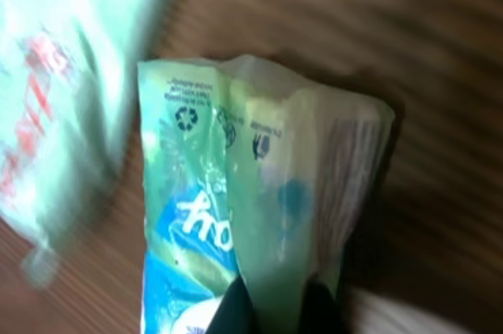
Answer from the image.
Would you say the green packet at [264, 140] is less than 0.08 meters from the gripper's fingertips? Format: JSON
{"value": true}
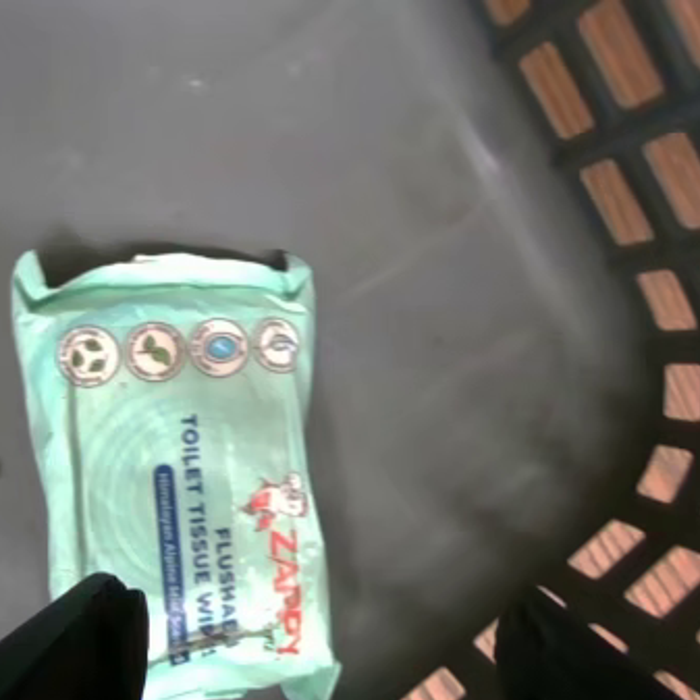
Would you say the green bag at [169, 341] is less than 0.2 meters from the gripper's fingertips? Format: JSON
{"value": true}
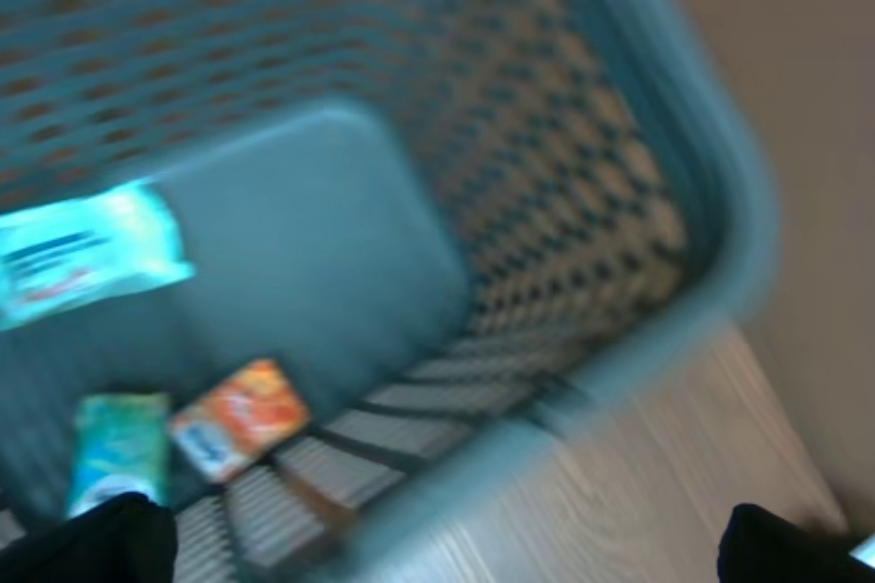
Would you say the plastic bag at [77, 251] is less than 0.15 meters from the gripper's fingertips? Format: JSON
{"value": false}
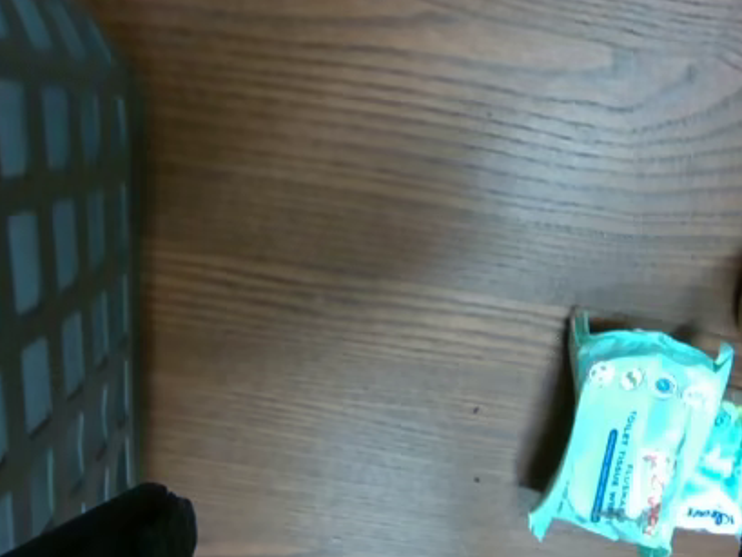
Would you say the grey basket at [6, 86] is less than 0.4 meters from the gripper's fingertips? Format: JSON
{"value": true}
